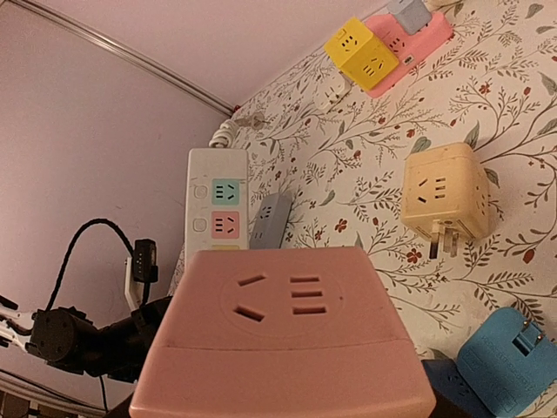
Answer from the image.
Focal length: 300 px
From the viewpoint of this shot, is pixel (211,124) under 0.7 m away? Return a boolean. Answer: false
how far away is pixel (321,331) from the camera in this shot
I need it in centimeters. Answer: About 6.2 cm.
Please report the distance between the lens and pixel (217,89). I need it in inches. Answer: About 34.6 in.
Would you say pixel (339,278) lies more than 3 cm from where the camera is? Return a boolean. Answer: true
